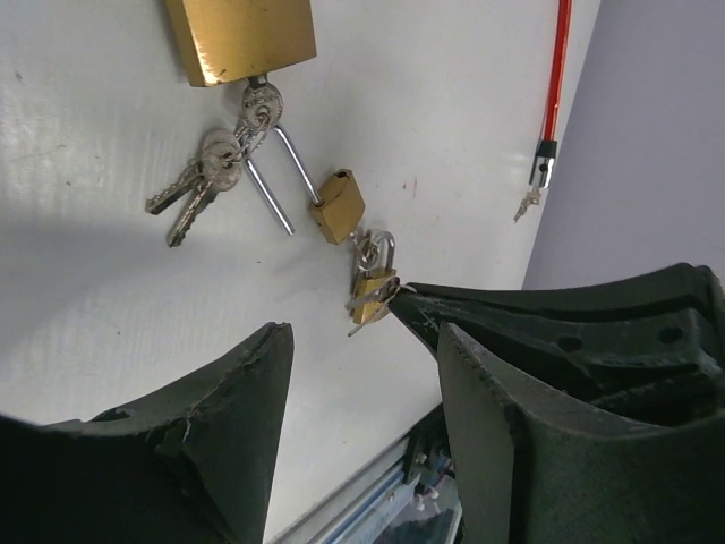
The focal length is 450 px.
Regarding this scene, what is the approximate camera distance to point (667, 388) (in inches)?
5.87

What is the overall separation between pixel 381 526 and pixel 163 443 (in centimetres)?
47.7

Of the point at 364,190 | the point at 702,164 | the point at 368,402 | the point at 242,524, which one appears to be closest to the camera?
the point at 242,524

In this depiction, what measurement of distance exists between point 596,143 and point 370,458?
614 mm

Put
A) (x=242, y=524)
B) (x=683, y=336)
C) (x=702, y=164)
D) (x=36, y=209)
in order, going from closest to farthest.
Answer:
(x=242, y=524), (x=36, y=209), (x=683, y=336), (x=702, y=164)

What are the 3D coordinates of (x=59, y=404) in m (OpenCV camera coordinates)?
(-0.098, 0.041, 0.142)

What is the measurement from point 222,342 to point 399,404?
0.246 metres

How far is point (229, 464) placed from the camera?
8.3cm

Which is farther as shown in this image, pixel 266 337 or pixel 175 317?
pixel 175 317

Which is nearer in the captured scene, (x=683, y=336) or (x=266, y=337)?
(x=266, y=337)

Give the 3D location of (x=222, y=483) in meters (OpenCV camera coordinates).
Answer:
(-0.025, 0.037, 0.079)

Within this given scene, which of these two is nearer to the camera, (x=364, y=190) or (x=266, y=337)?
(x=266, y=337)

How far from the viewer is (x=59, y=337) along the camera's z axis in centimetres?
13.6

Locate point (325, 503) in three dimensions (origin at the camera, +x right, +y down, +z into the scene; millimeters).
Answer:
(-29, 174, 338)

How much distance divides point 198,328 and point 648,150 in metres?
0.737

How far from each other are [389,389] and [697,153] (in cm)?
60.7

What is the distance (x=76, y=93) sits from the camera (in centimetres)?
12.1

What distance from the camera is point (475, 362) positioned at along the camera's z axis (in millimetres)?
103

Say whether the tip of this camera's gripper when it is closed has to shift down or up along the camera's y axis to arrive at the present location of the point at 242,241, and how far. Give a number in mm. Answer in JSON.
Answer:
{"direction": "up", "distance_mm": 33}

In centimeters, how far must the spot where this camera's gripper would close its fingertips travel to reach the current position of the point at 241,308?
7.5

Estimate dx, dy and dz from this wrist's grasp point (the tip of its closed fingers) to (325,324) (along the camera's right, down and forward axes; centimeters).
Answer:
(-2.2, 1.0, 11.4)

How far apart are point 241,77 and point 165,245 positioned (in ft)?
0.209

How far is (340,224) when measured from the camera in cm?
22.5

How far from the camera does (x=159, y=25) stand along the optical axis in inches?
5.31

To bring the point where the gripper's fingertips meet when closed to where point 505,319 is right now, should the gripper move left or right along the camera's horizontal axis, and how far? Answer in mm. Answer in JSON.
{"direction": "right", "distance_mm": 60}

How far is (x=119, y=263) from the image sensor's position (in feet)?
0.478

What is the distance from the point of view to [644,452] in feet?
0.136
